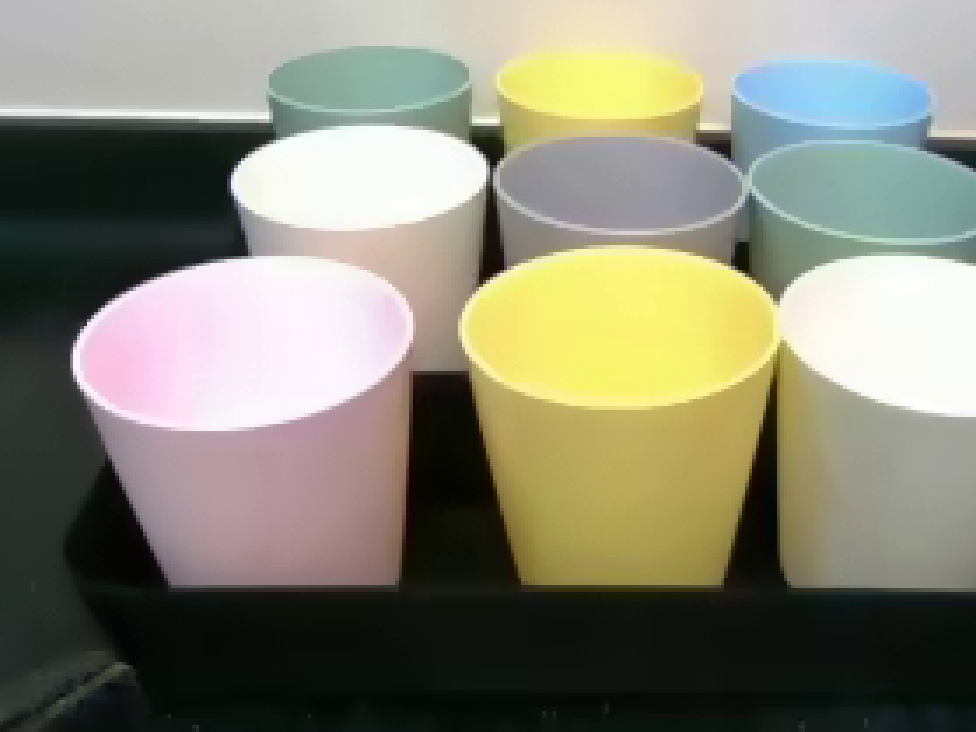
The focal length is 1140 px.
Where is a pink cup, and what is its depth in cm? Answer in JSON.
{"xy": [239, 362], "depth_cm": 29.6}
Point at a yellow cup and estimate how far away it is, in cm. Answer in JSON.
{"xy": [620, 337], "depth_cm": 30.4}
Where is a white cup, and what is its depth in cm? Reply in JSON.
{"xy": [932, 355], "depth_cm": 30.8}
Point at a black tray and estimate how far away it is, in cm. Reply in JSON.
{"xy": [449, 635], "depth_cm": 27.3}
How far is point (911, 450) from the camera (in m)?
0.26
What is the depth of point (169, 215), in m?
0.51
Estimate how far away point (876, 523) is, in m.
0.27
